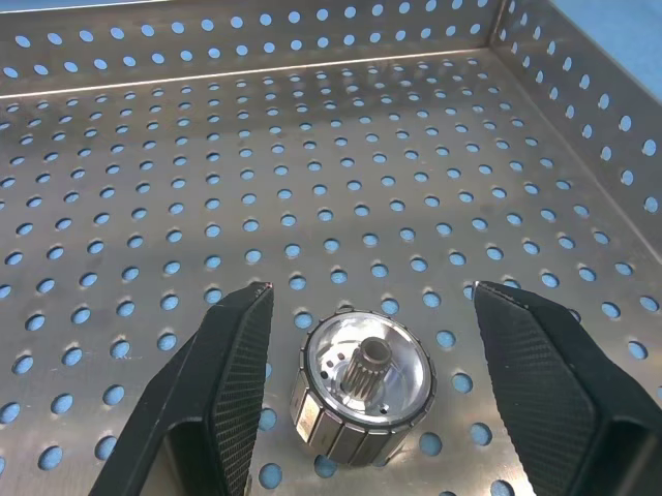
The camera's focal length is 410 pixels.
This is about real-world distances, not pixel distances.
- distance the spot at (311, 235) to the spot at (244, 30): 15.0cm
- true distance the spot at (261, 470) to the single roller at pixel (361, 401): 5.0cm
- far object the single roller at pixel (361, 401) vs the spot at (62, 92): the spot at (62, 92)
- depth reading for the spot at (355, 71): 27.7cm
